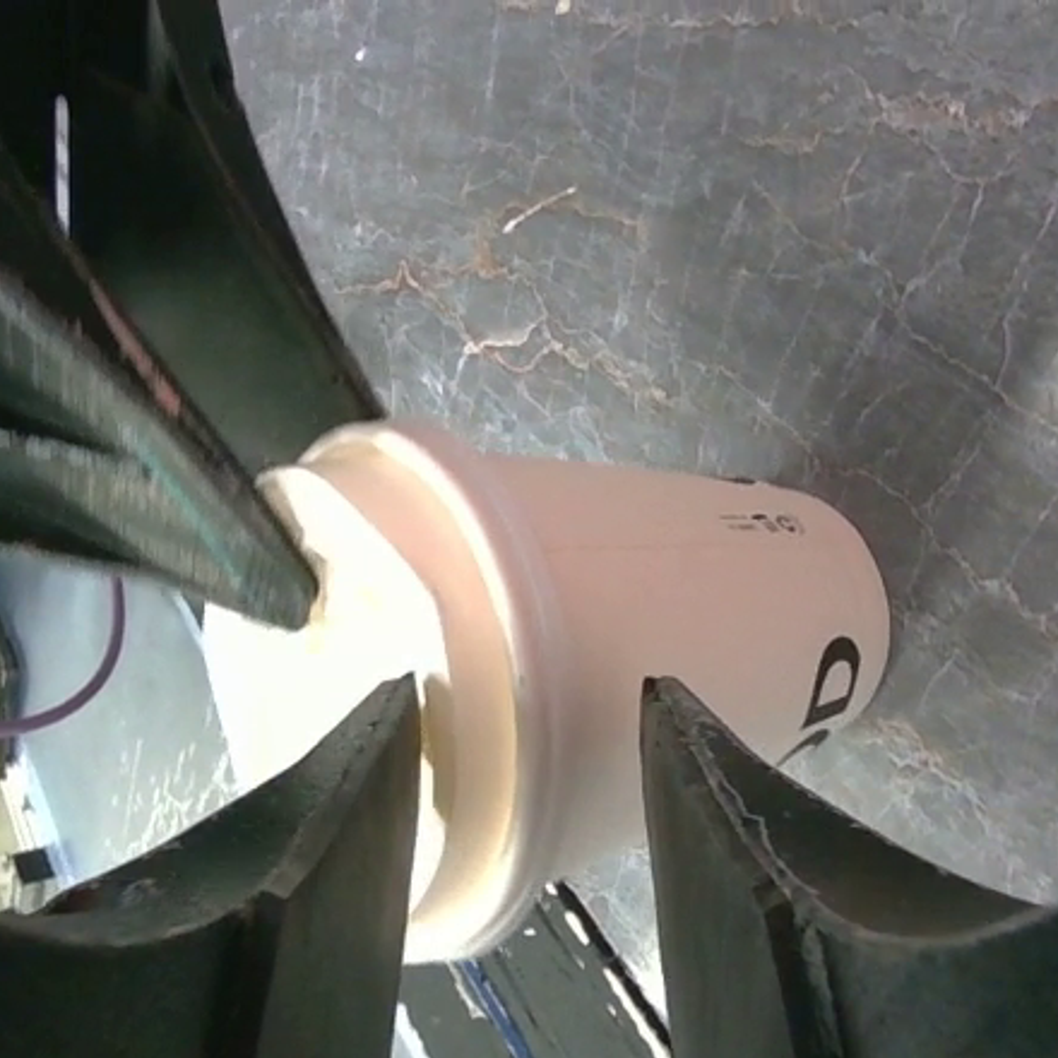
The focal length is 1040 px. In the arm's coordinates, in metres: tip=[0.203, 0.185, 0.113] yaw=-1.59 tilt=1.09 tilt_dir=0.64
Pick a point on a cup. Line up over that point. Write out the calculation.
Cup: at (535, 583)
Going straight down, the gripper lands at: (529, 697)
Error right in the picture ≈ 0.001 m
Error up in the picture ≈ 0.017 m
Picture right, in the arm's axes = (cos(yaw), sin(yaw)) = (cos(-1.59), sin(-1.59)) = (-0.019, -1.000)
Picture up, in the arm's axes = (-sin(yaw), cos(yaw)) = (1.000, -0.019)
Move = error right × picture right + error up × picture up = 0.001 × (-0.019, -1.000) + 0.017 × (1.000, -0.019) = (0.017, -0.001) m
Goal = tip + move = (0.203, 0.185) + (0.017, -0.001) = (0.220, 0.184) m
Distance to move = √(0.017² + (-0.001)²) = 0.017 m
Lined up to begin with (within 0.02 m)? 0.017 < 0.02, so yes
